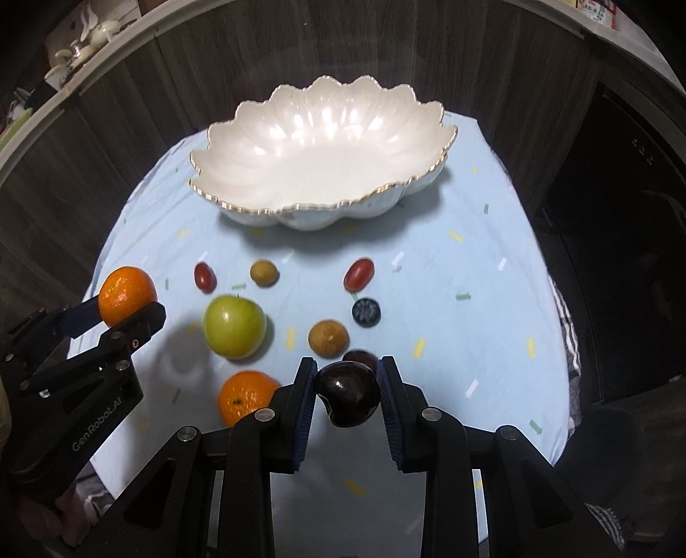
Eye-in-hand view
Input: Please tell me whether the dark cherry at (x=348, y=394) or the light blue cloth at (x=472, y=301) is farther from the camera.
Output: the light blue cloth
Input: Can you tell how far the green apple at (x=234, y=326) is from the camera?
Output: 0.167 m
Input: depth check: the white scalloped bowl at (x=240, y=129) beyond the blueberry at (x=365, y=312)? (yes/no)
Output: yes
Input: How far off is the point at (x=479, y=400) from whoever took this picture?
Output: 0.164 m
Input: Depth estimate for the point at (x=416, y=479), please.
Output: 0.144 m
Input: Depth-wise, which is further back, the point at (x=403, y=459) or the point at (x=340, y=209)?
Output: the point at (x=340, y=209)
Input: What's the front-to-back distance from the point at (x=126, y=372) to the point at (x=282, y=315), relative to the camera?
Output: 0.134 m
